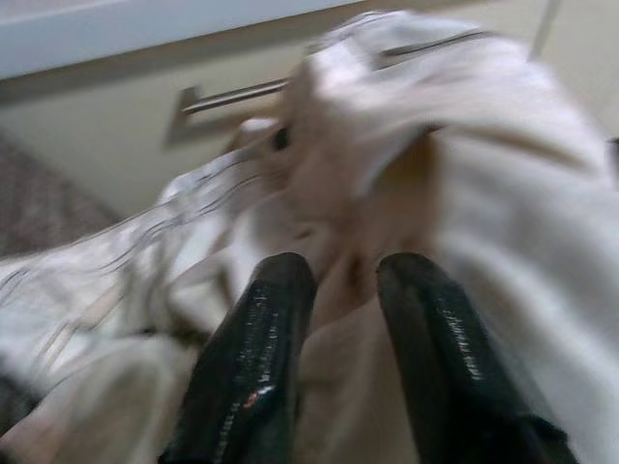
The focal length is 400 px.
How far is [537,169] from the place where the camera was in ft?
0.367

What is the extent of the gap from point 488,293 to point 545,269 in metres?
0.015

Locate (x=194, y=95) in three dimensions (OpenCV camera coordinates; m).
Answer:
(-0.104, -0.121, 0.346)

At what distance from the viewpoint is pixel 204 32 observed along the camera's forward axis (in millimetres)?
296

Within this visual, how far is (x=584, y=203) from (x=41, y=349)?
0.846 ft

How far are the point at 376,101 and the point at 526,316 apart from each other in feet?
0.379

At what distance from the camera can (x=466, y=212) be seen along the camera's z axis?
0.348ft

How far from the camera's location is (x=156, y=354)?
214 mm

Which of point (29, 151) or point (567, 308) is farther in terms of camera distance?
point (29, 151)

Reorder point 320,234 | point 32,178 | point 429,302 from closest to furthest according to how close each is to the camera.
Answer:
point 429,302, point 320,234, point 32,178

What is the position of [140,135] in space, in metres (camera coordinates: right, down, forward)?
(-0.159, -0.089, 0.361)

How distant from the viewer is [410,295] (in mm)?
78

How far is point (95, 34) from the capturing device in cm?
27.4

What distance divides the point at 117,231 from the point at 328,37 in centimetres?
19.7

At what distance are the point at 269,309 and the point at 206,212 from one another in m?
0.222

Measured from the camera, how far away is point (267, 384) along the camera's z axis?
2.35 inches

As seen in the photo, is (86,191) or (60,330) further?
(86,191)

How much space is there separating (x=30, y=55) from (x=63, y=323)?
18.9 cm

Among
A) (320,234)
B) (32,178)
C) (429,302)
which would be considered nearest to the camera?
(429,302)

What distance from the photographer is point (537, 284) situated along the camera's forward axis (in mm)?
91

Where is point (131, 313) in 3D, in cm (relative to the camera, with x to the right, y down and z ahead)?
(-11.1, 5.0, 24.0)

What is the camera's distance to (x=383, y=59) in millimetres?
211

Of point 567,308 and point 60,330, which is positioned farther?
point 60,330
